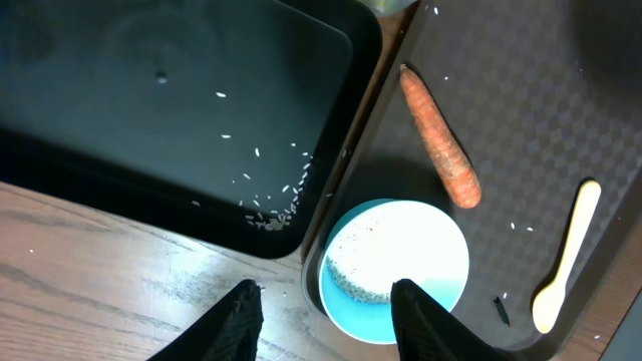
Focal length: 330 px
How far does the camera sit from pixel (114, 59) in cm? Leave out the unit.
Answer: 22.5
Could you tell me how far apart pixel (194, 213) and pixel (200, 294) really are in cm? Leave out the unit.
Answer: 7.6
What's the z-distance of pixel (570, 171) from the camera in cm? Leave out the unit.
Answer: 30.9
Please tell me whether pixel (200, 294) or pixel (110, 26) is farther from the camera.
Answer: pixel (200, 294)
